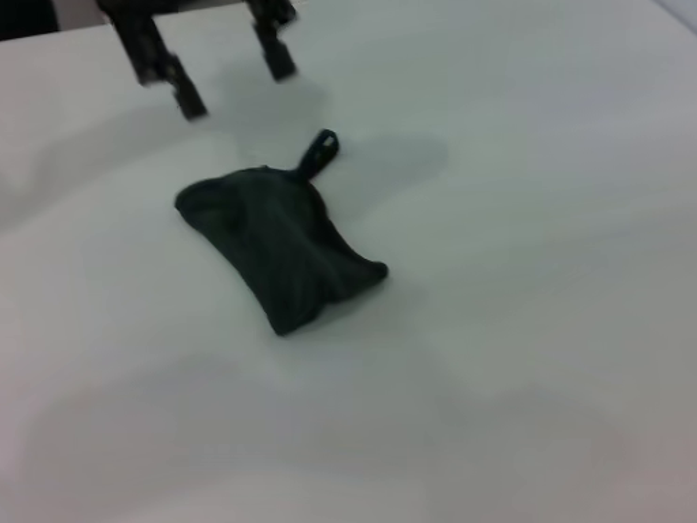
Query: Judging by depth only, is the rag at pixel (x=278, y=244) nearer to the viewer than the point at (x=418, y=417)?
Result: No
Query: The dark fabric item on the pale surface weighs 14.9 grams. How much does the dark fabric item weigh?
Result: 14.9 grams
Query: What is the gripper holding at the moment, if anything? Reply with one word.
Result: Nothing
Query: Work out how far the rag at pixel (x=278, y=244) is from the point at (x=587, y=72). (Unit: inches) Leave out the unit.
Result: 11.8
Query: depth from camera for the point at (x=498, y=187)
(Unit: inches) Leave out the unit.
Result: 20.8
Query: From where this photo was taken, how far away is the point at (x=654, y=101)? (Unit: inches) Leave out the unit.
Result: 23.2
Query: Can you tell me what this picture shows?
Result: A dark, greenish cloth-like item with a small loop at one corner lies on a pale surface, with the dark fingers of a gripper near the top.
